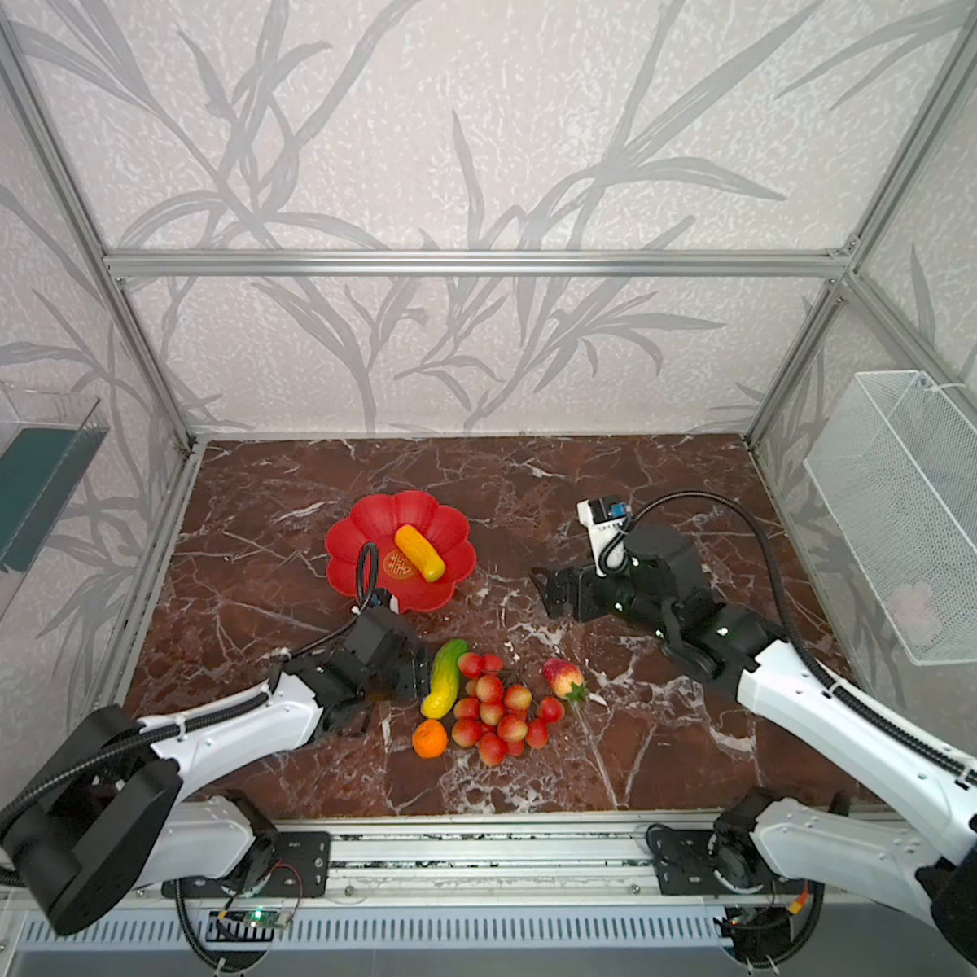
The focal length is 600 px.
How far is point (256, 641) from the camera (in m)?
0.951
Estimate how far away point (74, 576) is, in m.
0.926
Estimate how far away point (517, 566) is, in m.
1.047
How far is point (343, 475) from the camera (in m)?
1.182
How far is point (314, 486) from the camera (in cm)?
116.1
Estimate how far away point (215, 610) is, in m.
0.990
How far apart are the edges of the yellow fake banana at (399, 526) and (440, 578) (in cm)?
11.9
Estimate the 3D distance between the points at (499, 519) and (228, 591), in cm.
49.3
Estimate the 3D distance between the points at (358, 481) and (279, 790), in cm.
55.7
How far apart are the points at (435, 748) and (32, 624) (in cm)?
59.2
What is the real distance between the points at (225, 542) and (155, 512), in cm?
20.4
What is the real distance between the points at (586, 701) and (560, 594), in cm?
27.3
